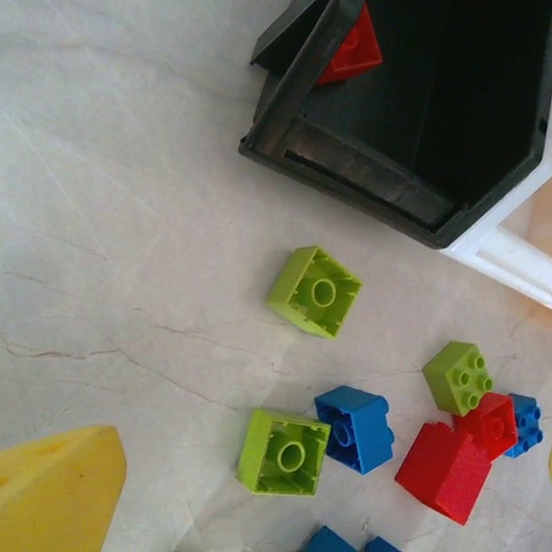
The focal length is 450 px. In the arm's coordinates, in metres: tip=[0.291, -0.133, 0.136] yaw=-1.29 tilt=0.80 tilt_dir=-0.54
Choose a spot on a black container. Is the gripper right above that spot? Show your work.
Black container: pixel (424, 138)
Spot straight below the gripper: (165, 376)
Offset right in the picture ~ 0.143 m
Offset up in the picture ~ 0.125 m
Picture right, in the arm's axes = (cos(yaw), sin(yaw)) = (cos(-1.29), sin(-1.29)) = (0.277, -0.961)
Picture up, in the arm's axes = (-sin(yaw), cos(yaw)) = (0.961, 0.277)
Move = offset right * picture right + offset up * picture up = 0.143 * (0.277, -0.961) + 0.125 * (0.961, 0.277) = (0.160, -0.103) m
Goal = tip + move = (0.291, -0.133) + (0.160, -0.103) = (0.451, -0.236) m
Distance to move = sqrt(0.160**2 + (-0.103)**2) = 0.190 m
Lined up (within 0.02 m)? 0.190 >= 0.02, so no
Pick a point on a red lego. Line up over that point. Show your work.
Red lego: pixel (445, 468)
Spot straight below the gripper: (165, 376)
Offset right in the picture ~ 0.139 m
Offset up in the picture ~ -0.060 m
Picture right, in the arm's axes = (cos(yaw), sin(yaw)) = (cos(-1.29), sin(-1.29)) = (0.277, -0.961)
Picture up, in the arm's axes = (-sin(yaw), cos(yaw)) = (0.961, 0.277)
Move = offset right * picture right + offset up * picture up = 0.139 * (0.277, -0.961) + (-0.060) * (0.961, 0.277) = (-0.019, -0.150) m
Goal = tip + move = (0.291, -0.133) + (-0.019, -0.150) = (0.272, -0.283) m
Distance to move = sqrt((-0.019)**2 + (-0.150)**2) = 0.151 m
Already lined up (within 0.02 m)? 0.151 >= 0.02, so no
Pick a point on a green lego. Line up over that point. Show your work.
Green lego: pixel (282, 457)
Spot straight below the gripper: (165, 376)
Offset right in the picture ~ 0.047 m
Offset up in the picture ~ -0.039 m
Picture right, in the arm's axes = (cos(yaw), sin(yaw)) = (cos(-1.29), sin(-1.29)) = (0.277, -0.961)
Picture up, in the arm's axes = (-sin(yaw), cos(yaw)) = (0.961, 0.277)
Move = offset right * picture right + offset up * picture up = 0.047 * (0.277, -0.961) + (-0.039) * (0.961, 0.277) = (-0.024, -0.056) m
Goal = tip + move = (0.291, -0.133) + (-0.024, -0.056) = (0.267, -0.189) m
Distance to move = sqrt((-0.024)**2 + (-0.056)**2) = 0.061 m
Already lined up (within 0.02 m)? 0.061 >= 0.02, so no
